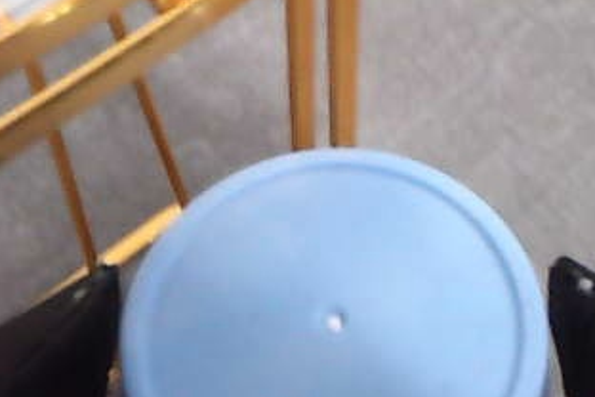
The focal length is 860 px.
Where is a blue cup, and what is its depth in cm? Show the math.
Position in the image: (334, 333)
Endpoints: (124, 360), (546, 360)
Span in the image = 546 - 124 = 422 px
Actual span: about 5.2 cm
Depth = focal length * actual span / span in the image = 860 * 5.2 / 422 = 10.6 cm
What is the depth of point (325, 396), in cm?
10.4
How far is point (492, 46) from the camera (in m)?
0.33
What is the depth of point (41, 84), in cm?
14.9
